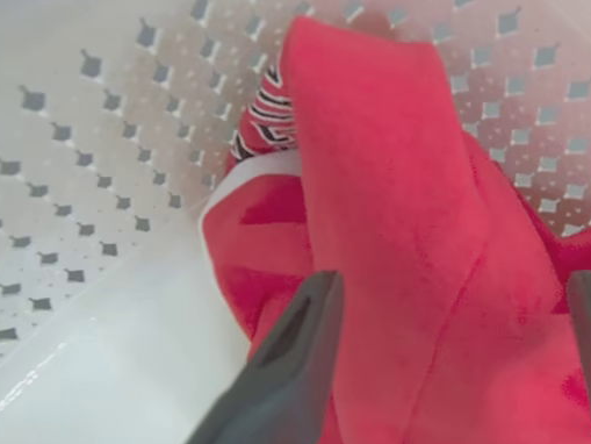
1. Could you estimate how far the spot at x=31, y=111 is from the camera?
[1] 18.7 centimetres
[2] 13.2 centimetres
[2] 13.2 centimetres
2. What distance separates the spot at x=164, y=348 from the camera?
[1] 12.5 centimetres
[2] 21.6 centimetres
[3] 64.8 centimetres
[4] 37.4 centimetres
[2] 21.6 centimetres
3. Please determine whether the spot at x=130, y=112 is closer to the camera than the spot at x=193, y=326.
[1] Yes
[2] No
[1] Yes
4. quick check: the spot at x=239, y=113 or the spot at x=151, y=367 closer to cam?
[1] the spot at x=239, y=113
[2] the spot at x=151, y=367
[1] the spot at x=239, y=113
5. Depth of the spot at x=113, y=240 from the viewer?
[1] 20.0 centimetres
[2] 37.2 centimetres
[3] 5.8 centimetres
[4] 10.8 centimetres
[1] 20.0 centimetres
